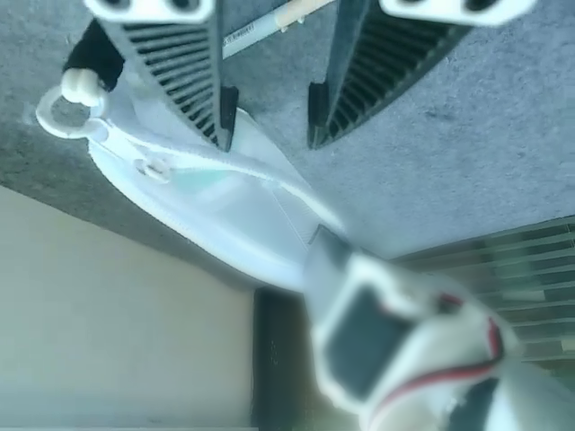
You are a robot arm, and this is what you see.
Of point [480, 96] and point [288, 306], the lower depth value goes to point [480, 96].
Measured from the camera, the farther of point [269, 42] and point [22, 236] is point [22, 236].
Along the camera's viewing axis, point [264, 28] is 26.4 cm out.
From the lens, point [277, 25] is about 26.2 cm away.
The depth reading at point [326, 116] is 11.6 cm.
